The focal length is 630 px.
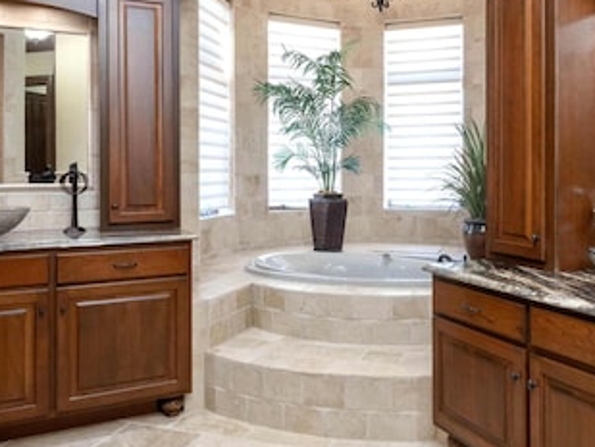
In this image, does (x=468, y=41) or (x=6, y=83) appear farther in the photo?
(x=468, y=41)

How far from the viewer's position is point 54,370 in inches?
125

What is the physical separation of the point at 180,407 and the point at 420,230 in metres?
2.88

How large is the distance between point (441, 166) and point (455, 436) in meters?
3.05

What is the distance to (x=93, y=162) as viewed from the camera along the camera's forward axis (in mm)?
3741

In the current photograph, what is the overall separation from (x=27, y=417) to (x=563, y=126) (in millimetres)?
2783

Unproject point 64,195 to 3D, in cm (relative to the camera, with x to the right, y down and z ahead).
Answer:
(-133, -17, 372)

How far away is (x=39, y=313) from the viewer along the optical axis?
10.3 feet

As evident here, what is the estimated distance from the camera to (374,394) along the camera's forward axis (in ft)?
10.1

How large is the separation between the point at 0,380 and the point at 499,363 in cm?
226

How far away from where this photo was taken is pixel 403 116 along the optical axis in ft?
18.2

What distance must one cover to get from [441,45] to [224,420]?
365cm

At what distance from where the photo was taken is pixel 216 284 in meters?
3.97

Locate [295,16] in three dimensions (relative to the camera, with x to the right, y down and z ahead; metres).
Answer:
(-0.01, -1.83, 5.41)

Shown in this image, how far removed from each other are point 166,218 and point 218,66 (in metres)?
1.75

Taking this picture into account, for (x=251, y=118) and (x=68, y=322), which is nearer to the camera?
(x=68, y=322)

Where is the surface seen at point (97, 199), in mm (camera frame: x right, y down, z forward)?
(-1150, -151, 3742)

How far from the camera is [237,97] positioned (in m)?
5.16

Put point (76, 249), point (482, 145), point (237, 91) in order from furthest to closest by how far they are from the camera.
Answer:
point (237, 91)
point (482, 145)
point (76, 249)

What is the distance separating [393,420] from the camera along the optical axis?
3084mm

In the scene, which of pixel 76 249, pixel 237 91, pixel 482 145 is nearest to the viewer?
pixel 76 249

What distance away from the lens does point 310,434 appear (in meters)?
3.17
